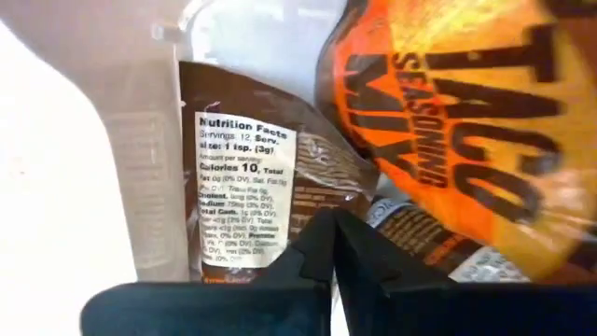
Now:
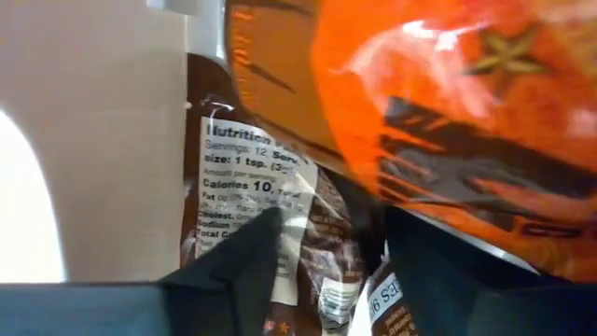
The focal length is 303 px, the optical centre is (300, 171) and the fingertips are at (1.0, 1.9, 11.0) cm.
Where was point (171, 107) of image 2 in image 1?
[167, 108]
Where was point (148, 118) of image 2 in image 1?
[148, 118]
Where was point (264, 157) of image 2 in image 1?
[248, 141]
